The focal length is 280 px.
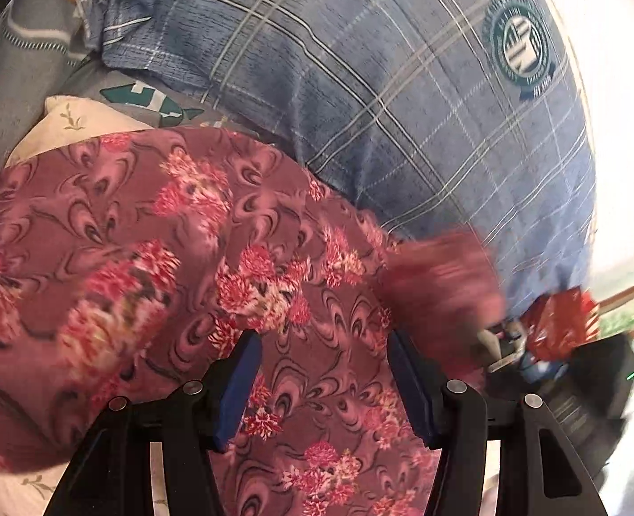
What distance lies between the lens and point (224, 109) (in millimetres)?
221

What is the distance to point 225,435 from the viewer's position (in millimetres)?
62

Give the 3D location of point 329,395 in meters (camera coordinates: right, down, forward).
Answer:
(0.007, 0.079, 0.145)

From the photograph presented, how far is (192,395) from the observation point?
68 mm

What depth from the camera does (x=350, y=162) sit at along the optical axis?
285mm

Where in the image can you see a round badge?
(519, 45)

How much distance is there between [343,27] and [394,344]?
0.847 ft

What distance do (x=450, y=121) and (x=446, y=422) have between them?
12.57 inches

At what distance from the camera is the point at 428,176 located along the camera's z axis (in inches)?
12.46

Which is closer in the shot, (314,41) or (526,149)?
(314,41)

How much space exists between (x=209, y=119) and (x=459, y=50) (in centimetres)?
27.8

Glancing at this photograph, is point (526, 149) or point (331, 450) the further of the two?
point (526, 149)

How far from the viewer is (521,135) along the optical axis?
0.294 metres

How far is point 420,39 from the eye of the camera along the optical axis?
19.9 centimetres

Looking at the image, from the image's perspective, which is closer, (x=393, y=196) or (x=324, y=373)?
(x=324, y=373)

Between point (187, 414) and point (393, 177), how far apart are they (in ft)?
1.018

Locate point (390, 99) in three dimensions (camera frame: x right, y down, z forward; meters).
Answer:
(0.075, -0.164, 0.243)

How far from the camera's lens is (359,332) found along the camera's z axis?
0.588ft
